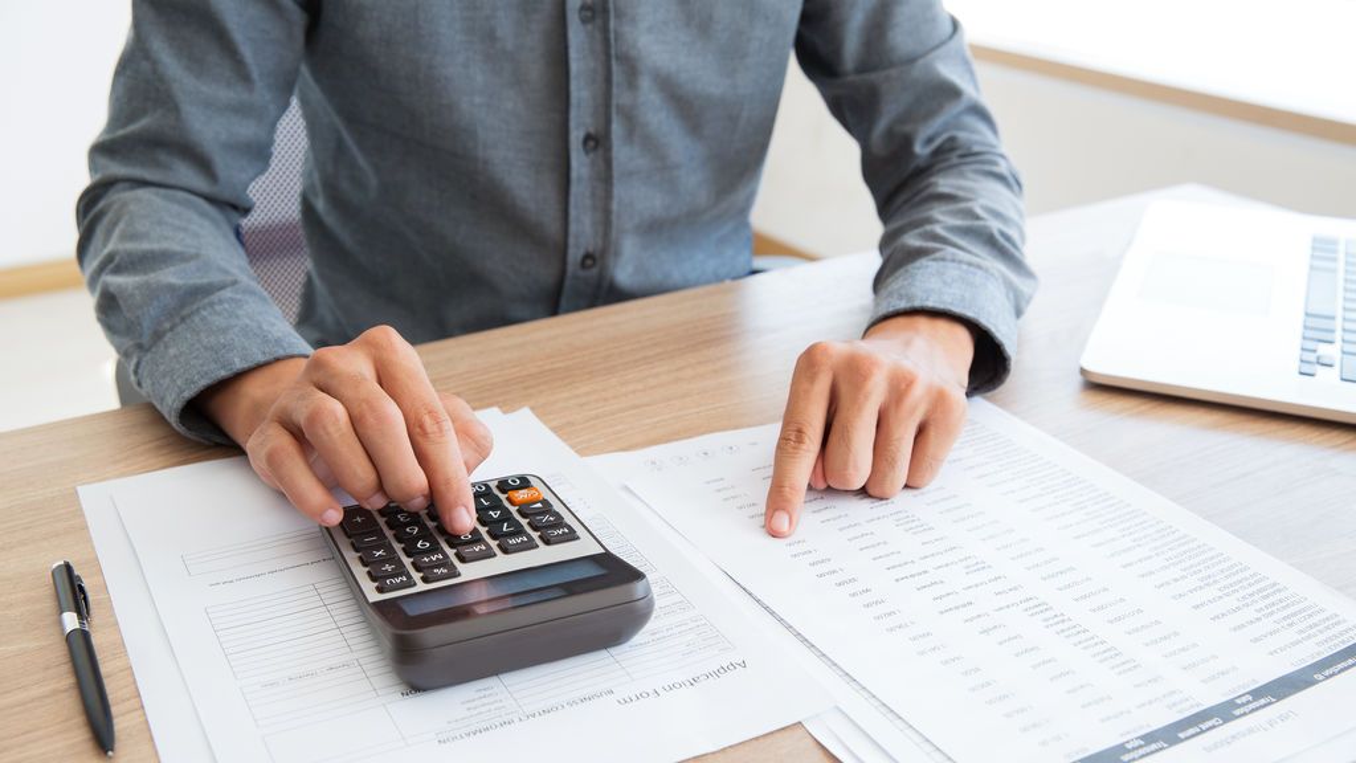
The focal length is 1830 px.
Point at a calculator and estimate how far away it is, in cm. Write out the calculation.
Location: (489, 586)
Edge pixels: (344, 578), (652, 594)
Size in pixels = √((652 − 344)² + (594 − 578)²) = 308 px
Real size ≈ 11.3 cm
Depth = focal length × real size ÷ size in pixels = 1830 × 11.3 ÷ 308 = 67.1 cm
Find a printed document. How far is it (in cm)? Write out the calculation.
Location: (337, 674)
Edge pixels: (114, 588), (830, 702)
Size in pixels = √((830 − 114)² + (702 − 588)²) = 725 px
Real size ≈ 26.4 cm
Depth = focal length × real size ÷ size in pixels = 1830 × 26.4 ÷ 725 = 66.6 cm
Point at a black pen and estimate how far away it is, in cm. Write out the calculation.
Location: (82, 652)
Edge pixels: (61, 560), (109, 757)
Size in pixels = √((109 − 61)² + (757 − 560)²) = 203 px
Real size ≈ 7.3 cm
Depth = focal length × real size ÷ size in pixels = 1830 × 7.3 ÷ 203 = 65.8 cm
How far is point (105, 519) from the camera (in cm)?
76.1
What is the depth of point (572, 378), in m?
0.914
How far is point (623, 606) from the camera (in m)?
0.668
